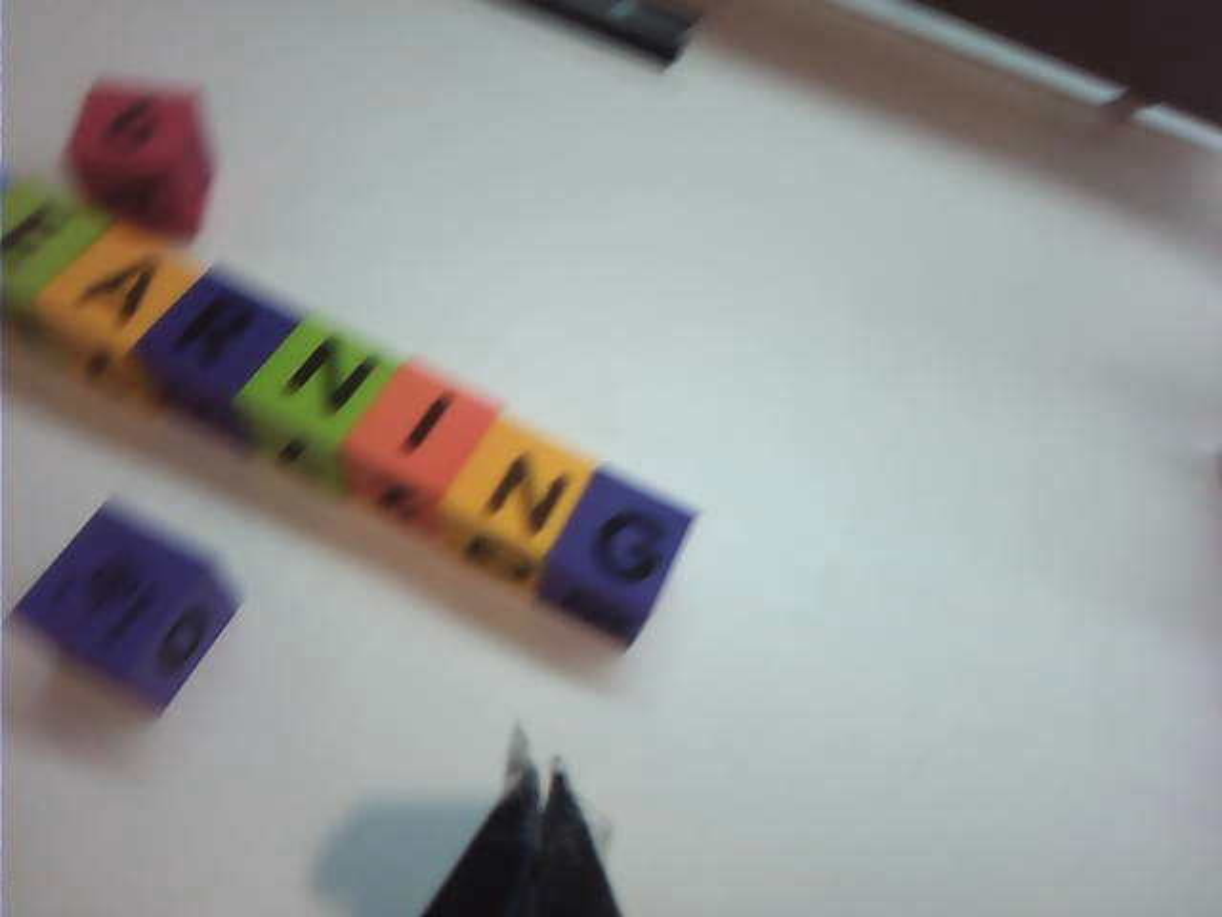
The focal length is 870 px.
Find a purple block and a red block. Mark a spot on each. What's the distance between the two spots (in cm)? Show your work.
Purple block: at (617, 545), depth ≈ 37.4 cm
Red block: at (138, 148), depth ≈ 42.7 cm
Offset in the image plane ≈ 30.2 cm
Depth offset = 42.7 − 37.4 = 5.3 cm
Distance = √(offset in the image plane² + depth offset²) = √(30.2² + 5.3²) = 30.7 cm
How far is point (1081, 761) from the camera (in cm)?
42.0
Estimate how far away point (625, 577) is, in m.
0.368
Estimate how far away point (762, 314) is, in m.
0.516
